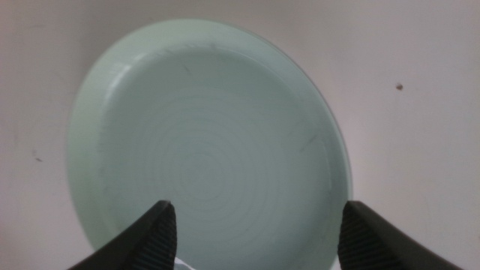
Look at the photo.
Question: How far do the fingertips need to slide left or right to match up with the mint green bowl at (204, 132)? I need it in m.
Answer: Left by 0.027 m

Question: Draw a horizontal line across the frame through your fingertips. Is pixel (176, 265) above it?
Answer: No

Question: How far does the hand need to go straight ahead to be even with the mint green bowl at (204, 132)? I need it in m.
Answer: 0.091 m

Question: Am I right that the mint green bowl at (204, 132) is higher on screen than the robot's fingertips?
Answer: Yes

